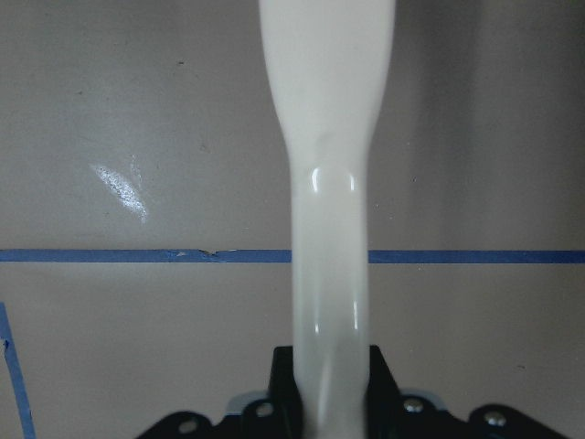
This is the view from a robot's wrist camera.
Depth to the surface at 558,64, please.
Roughly 258 millimetres
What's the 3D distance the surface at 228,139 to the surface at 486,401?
Roughly 291 millimetres
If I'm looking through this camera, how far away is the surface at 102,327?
Roughly 324 millimetres
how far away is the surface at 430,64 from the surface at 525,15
Roughly 60 millimetres
